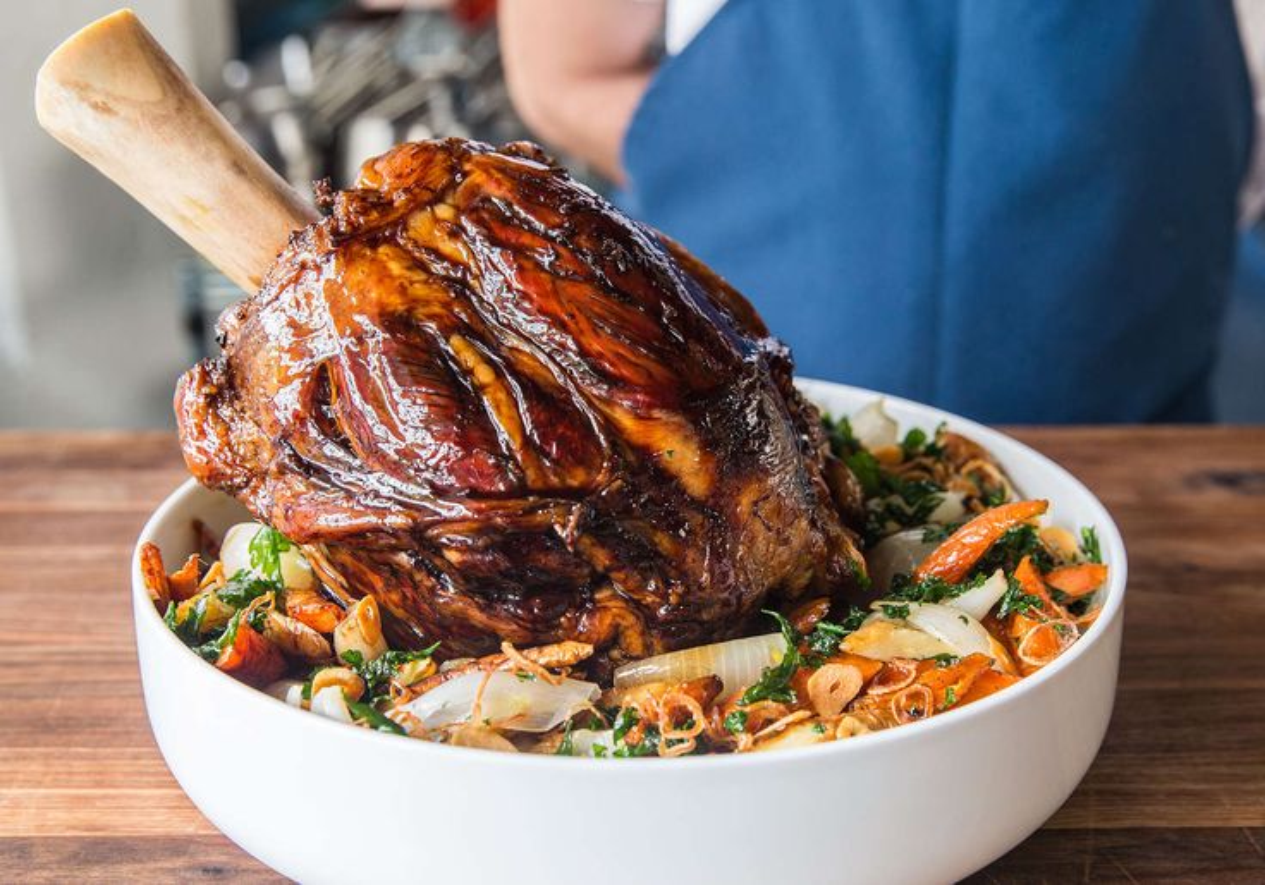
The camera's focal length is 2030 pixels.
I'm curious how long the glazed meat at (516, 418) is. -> 212 mm
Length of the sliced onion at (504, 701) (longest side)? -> 61 mm
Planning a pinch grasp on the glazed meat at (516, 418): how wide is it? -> 149 mm
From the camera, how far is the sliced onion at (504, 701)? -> 626 mm
